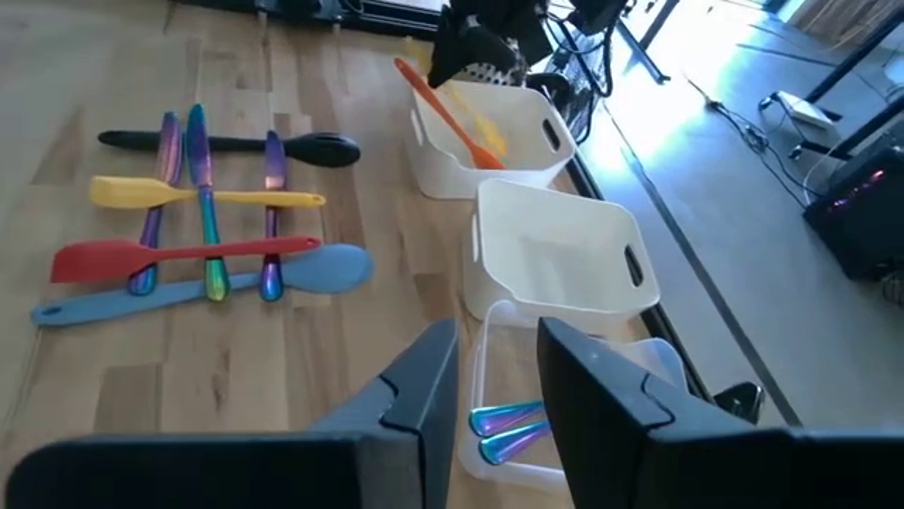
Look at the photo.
1. Once the photo is flipped top to bottom, which side of the frame holds the yellow spatula at pixel (117, 191), right or left?
left
2. The yellow spatula at pixel (117, 191) should sit in the middle of the final image. Trimming is not allowed, only adding canvas: which side, right or left?
left
